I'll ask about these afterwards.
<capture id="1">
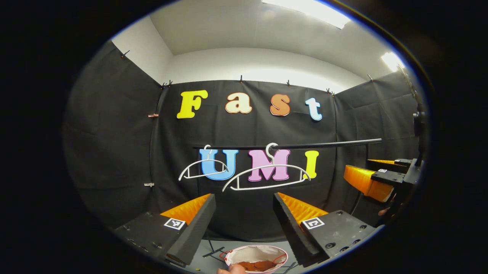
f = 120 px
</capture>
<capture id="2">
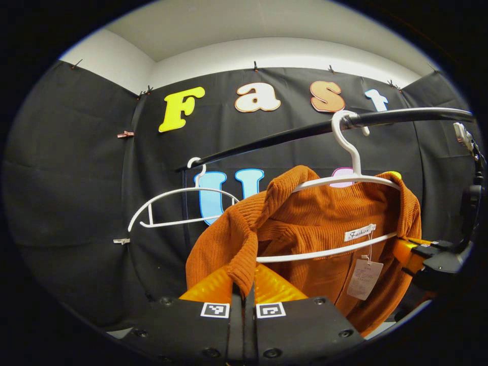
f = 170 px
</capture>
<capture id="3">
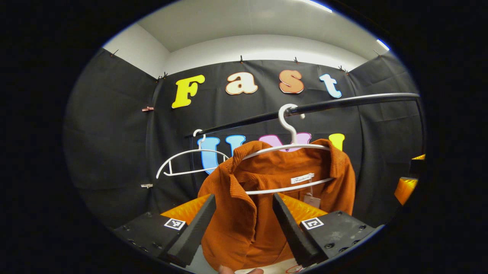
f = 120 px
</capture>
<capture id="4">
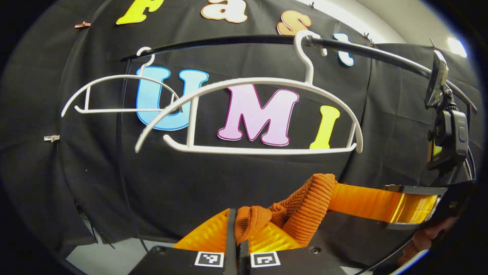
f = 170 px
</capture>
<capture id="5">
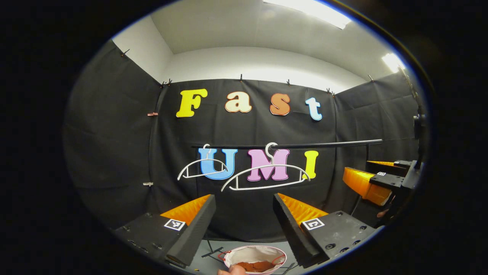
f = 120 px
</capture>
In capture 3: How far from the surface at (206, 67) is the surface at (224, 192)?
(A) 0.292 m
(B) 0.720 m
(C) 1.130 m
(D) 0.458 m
C
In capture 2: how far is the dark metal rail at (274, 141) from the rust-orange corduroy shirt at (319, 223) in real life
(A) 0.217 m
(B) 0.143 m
B
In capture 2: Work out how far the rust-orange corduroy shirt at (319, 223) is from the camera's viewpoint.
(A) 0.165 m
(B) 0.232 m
A
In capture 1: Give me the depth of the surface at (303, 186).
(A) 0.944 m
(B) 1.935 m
A
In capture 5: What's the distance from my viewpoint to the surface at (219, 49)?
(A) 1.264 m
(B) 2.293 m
A
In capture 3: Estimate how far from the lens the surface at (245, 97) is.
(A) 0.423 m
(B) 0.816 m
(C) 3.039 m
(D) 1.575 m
B
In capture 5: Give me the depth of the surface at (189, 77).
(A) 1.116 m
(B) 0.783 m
A
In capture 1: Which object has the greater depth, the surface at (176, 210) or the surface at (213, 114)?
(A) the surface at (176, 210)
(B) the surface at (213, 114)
B
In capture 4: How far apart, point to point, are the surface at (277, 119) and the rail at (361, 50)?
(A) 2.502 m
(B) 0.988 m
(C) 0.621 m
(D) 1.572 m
C
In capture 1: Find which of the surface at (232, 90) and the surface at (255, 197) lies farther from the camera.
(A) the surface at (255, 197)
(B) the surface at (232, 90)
B
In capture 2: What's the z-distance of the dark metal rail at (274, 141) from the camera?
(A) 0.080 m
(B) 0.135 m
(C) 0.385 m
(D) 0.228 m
D
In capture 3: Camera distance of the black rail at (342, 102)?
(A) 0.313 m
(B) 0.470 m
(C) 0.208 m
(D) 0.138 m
D
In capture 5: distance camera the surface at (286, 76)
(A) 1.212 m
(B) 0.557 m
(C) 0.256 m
A
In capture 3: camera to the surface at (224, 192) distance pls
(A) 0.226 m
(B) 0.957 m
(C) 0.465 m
A
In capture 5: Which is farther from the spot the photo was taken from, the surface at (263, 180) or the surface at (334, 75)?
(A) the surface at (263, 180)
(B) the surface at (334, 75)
B
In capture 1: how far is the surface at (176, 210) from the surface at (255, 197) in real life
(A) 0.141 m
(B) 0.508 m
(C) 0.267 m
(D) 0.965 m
D
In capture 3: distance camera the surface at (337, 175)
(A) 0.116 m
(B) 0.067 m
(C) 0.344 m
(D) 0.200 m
D
